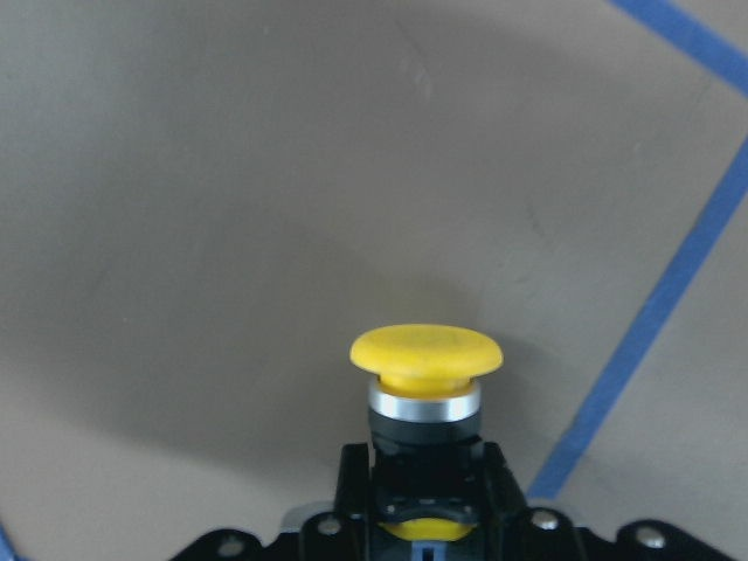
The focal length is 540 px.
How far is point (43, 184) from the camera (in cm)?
15.3
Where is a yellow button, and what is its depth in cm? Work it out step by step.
Pixel: (422, 361)
Edge pixels: (352, 361), (501, 361)
Apparent size = 501 - 352 = 149 px
Actual size: about 4.0 cm
Depth = focal length * actual size / apparent size = 540 * 4.0 / 149 = 14.5 cm
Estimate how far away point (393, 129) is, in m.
0.160
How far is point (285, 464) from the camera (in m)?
0.171
